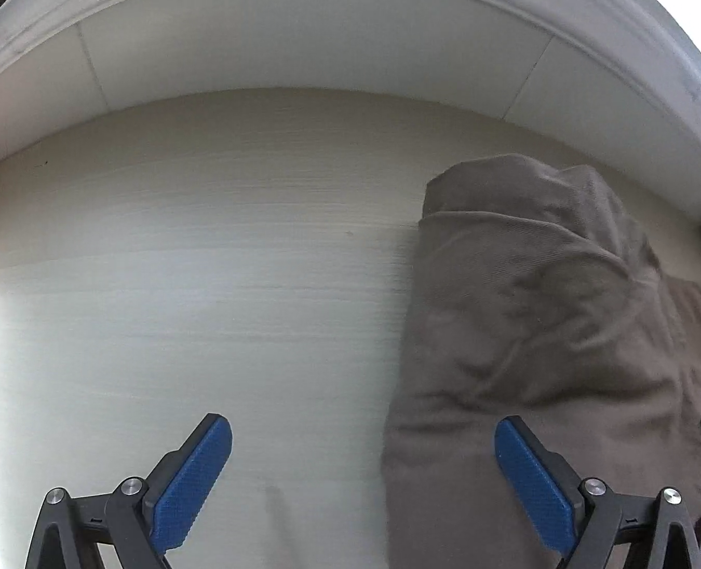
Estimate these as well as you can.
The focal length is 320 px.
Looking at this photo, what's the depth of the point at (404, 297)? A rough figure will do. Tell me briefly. About 27 cm.
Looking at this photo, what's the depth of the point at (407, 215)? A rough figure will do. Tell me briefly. About 30 cm.
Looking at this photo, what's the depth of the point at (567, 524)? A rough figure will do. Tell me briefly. About 4 cm.
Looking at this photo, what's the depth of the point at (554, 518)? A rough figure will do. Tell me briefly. About 5 cm.
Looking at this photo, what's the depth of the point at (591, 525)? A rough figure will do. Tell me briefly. About 4 cm.
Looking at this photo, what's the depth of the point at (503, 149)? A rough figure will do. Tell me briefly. About 38 cm.
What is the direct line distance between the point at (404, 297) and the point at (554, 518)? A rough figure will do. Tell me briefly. About 22 cm, straight-line.
